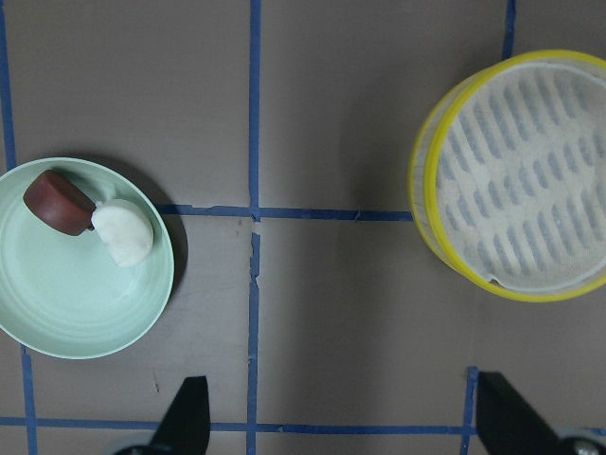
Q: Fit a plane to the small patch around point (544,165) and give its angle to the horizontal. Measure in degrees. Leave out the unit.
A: 1
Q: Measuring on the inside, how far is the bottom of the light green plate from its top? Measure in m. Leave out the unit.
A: 0.024
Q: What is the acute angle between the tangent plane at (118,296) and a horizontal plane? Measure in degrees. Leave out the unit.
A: 3
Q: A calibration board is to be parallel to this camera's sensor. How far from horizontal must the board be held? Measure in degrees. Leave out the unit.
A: 9
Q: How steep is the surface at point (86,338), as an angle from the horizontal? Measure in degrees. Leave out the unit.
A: 32
